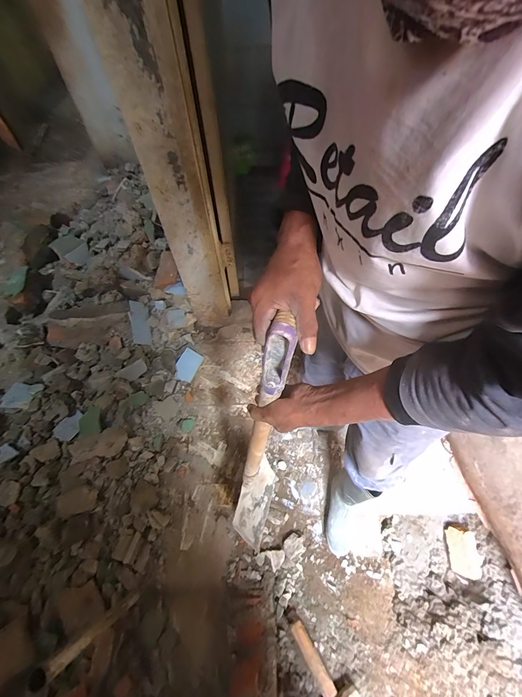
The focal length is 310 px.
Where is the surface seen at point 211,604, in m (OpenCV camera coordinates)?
(-0.153, 0.797, 0.964)

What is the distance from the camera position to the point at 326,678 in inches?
32.21

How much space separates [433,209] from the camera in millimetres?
170

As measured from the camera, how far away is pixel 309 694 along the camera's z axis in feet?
2.649

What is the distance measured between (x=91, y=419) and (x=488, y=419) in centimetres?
128.5

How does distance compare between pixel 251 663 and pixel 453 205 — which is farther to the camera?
pixel 251 663

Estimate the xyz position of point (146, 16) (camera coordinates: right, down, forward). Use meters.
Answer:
(-0.204, -0.591, 0.551)

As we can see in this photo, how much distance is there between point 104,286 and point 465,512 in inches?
66.26

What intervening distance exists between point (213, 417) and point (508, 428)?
1095mm

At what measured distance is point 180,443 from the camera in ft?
3.959

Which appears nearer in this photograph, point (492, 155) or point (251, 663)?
point (492, 155)

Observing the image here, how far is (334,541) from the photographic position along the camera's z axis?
1007 millimetres

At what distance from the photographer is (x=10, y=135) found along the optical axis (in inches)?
70.22

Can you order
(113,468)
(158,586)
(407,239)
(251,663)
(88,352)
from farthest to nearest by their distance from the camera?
(88,352), (113,468), (158,586), (251,663), (407,239)

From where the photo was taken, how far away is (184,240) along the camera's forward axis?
39.29 inches

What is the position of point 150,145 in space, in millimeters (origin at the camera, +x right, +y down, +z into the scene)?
(-264, -486, 739)

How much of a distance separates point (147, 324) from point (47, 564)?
2.886 ft

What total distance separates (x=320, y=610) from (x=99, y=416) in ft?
3.257

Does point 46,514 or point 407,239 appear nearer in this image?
point 407,239

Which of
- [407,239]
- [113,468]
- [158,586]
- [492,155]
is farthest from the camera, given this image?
[113,468]

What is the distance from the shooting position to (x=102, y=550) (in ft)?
3.269

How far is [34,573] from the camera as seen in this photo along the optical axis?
3.034 ft

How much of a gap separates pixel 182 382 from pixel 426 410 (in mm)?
1126
